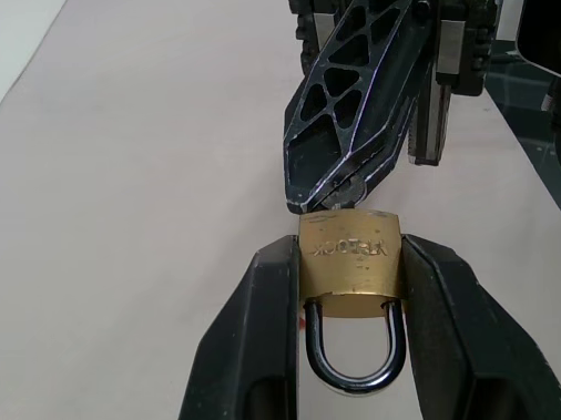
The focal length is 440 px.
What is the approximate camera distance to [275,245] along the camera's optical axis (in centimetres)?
9.4

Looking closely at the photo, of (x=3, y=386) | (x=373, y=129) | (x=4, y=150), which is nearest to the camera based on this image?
(x=373, y=129)

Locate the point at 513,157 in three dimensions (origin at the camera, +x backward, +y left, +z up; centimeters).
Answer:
(-27.8, -15.4, 3.5)

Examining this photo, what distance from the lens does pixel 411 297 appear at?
0.08 m

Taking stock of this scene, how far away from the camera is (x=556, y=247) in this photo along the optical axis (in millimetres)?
229

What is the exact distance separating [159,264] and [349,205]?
0.491 ft

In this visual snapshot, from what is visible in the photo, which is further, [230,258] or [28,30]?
[28,30]

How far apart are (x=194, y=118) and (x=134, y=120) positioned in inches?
1.65

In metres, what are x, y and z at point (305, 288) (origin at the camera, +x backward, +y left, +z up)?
(-0.087, -0.005, -0.016)

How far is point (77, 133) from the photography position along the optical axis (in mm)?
309

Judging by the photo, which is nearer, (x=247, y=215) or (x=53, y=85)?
(x=247, y=215)

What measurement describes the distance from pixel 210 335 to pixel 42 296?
7.46 inches

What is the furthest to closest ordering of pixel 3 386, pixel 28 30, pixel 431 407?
pixel 28 30 > pixel 3 386 > pixel 431 407

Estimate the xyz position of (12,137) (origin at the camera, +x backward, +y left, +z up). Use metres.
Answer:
(-0.308, 0.181, 0.049)

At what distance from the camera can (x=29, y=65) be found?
0.37 meters

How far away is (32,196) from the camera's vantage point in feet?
0.89

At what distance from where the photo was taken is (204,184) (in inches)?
10.73

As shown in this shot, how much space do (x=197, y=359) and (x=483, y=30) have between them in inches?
4.47

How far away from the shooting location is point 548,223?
240 mm

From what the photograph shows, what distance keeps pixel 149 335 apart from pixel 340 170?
0.481ft

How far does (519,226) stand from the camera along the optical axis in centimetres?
24.0

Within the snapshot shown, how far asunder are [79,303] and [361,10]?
0.613 ft

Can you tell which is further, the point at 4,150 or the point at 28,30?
the point at 28,30
